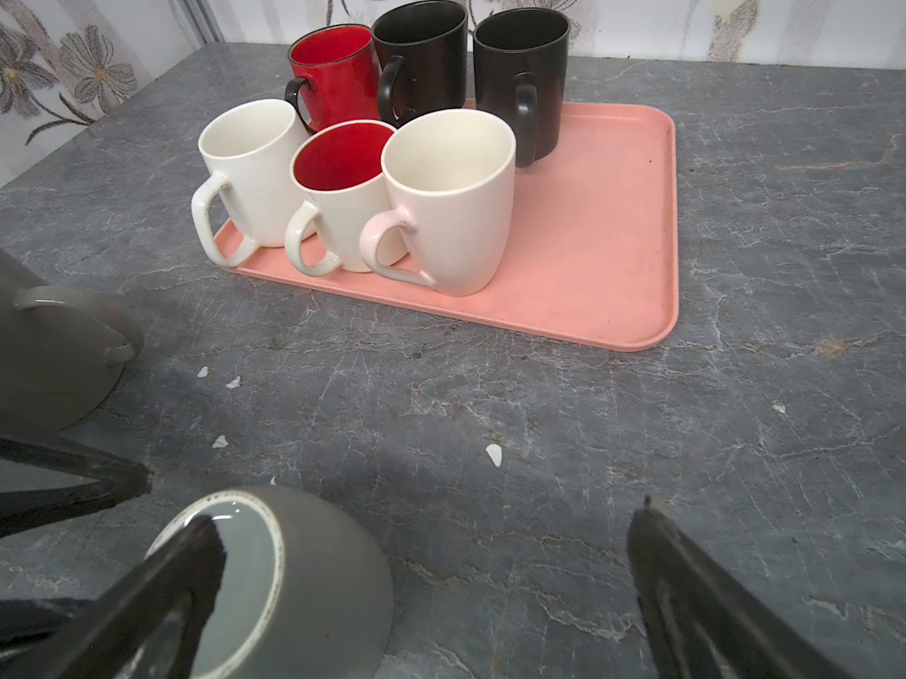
The black mug at pixel column 511, row 32 is not as close as the white mug at pixel column 264, row 209 to which side edge of the photo, left or right? Answer: left
Suppose the black mug at pixel column 511, row 32 is pushed on its left side, camera view. Does it slide toward the white mug at pixel column 264, row 209? Answer: no
If a level laser beam moves downward across the image from its top, which of the black mug at pixel column 511, row 32 or the white mug at pixel column 264, row 209 does it cross first? Answer: the black mug
